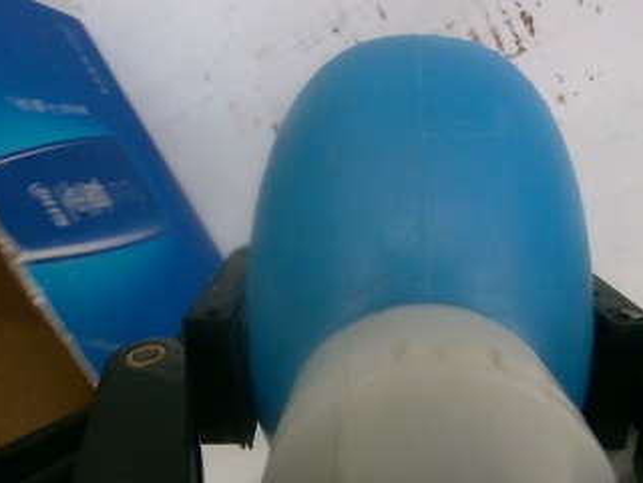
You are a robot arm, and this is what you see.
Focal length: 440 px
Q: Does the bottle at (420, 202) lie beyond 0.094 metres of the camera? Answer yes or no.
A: No
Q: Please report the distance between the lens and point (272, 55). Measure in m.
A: 0.298 metres
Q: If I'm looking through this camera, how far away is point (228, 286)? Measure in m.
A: 0.086 metres
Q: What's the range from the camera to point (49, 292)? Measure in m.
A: 0.181 metres
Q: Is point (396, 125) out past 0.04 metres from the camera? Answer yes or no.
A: Yes
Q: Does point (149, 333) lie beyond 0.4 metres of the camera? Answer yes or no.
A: No
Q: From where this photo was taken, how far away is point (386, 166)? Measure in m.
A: 0.073 metres
